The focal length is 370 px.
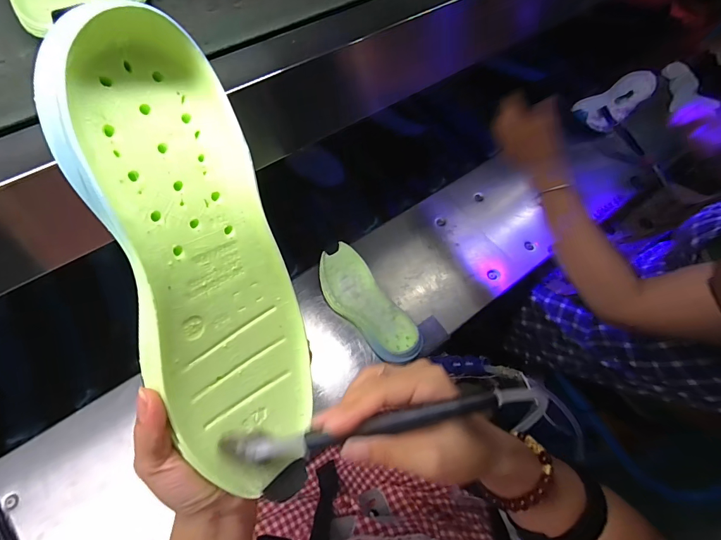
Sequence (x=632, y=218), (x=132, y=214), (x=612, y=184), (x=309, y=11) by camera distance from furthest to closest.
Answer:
(x=632, y=218)
(x=612, y=184)
(x=309, y=11)
(x=132, y=214)

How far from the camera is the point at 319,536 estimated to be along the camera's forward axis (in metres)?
0.46

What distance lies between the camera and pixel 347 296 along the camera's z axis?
0.64 m

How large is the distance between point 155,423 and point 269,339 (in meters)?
0.08

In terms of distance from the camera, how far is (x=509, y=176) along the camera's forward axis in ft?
2.48

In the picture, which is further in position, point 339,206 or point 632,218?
point 632,218

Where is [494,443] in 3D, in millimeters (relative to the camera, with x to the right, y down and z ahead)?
(88, 113, 255)

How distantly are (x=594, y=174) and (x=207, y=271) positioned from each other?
2.918ft

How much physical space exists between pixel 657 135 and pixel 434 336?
34.50 inches

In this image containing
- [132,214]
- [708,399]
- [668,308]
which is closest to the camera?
[132,214]

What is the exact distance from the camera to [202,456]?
0.23 meters

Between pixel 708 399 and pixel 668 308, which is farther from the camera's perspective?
pixel 708 399

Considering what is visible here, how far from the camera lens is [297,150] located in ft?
2.33

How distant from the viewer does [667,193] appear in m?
0.85

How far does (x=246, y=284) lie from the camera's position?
252mm

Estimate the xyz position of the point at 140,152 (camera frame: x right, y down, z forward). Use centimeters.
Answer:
(-12.0, -6.4, 19.5)

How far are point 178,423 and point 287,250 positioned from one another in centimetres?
52.9

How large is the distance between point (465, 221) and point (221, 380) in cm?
60.2

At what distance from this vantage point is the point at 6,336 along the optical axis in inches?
22.99

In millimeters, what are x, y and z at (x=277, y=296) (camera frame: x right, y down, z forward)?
(-60, 18, 269)

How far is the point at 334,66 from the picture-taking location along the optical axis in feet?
2.10

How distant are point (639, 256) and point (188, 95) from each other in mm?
891

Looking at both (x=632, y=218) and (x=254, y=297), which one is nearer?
(x=254, y=297)
